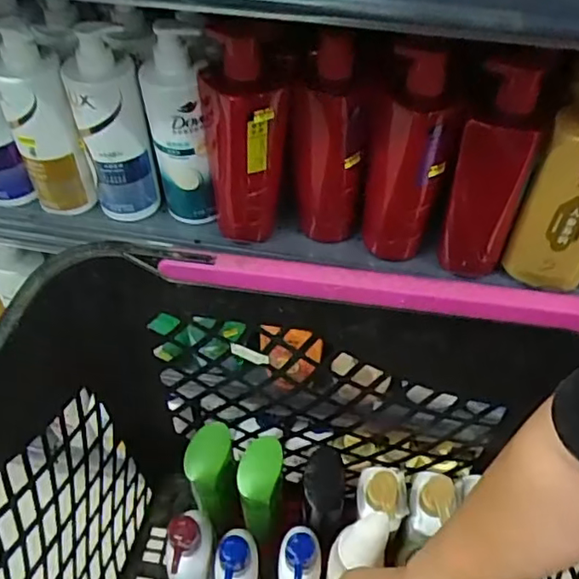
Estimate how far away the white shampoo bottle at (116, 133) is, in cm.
65.8
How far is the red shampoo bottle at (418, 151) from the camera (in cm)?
60.6
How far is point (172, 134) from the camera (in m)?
0.617
